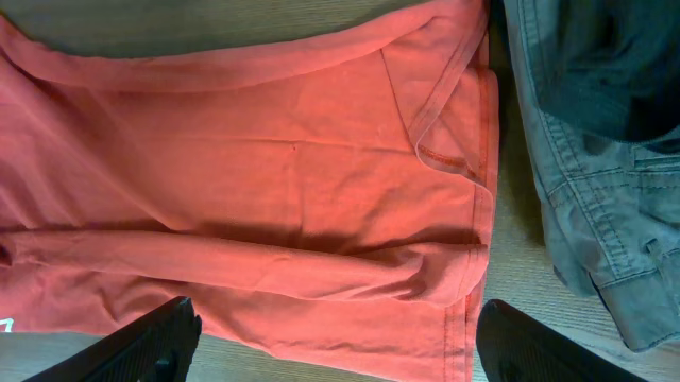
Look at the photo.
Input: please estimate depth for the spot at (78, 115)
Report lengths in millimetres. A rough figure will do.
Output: 348 millimetres
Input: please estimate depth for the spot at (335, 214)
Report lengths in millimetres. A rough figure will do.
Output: 299 millimetres
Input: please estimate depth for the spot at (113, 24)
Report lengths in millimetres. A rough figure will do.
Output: 346 millimetres
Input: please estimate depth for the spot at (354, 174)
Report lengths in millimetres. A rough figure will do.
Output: 298 millimetres
